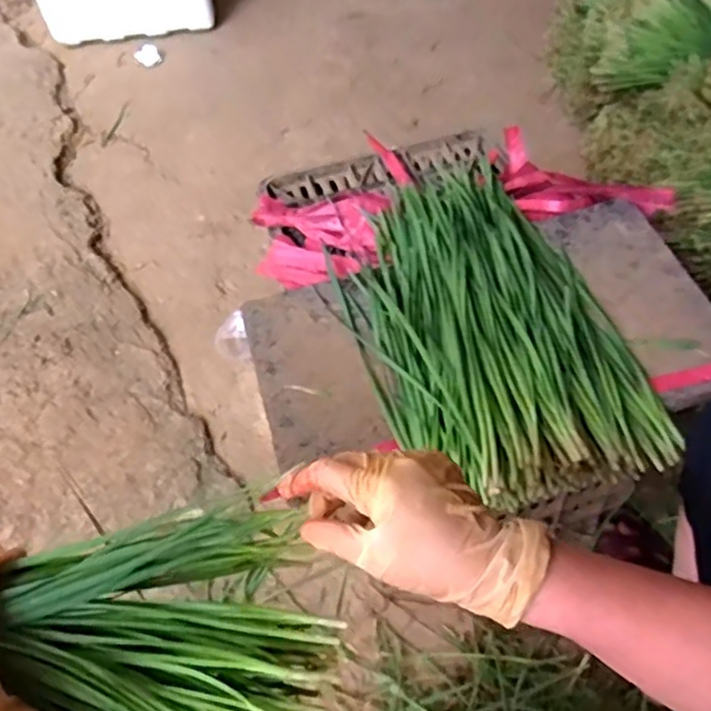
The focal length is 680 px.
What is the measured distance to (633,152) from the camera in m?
0.981

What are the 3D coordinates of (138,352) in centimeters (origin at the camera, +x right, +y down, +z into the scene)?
(-32.5, -0.4, 102.3)

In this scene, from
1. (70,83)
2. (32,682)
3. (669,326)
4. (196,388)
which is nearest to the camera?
(32,682)

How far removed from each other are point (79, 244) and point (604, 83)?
88.8 cm

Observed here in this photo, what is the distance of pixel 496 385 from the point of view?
58.2cm

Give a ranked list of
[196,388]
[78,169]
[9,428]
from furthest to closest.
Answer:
1. [78,169]
2. [196,388]
3. [9,428]

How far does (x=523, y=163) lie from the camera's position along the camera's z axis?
0.827m

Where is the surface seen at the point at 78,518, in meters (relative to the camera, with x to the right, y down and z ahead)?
(-0.338, 0.199, 0.836)

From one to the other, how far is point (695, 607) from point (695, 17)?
0.918m

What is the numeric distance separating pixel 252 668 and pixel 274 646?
0.70 inches

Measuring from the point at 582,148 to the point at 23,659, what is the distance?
1.228 metres

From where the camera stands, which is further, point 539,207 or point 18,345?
point 18,345

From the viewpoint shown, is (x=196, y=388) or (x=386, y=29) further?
(x=386, y=29)

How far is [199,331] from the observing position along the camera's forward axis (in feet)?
3.497

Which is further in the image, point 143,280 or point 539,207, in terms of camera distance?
point 143,280

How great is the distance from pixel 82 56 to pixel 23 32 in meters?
0.202

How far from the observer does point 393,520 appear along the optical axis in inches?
14.05

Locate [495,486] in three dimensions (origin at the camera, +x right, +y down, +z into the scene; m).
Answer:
(0.112, 0.105, 0.538)

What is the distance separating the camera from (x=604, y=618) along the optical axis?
0.348 meters

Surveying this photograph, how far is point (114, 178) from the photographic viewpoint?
1.290 metres

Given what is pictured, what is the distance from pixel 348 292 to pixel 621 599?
0.448 meters

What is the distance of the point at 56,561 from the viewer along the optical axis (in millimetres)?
359

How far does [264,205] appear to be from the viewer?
78.4 centimetres
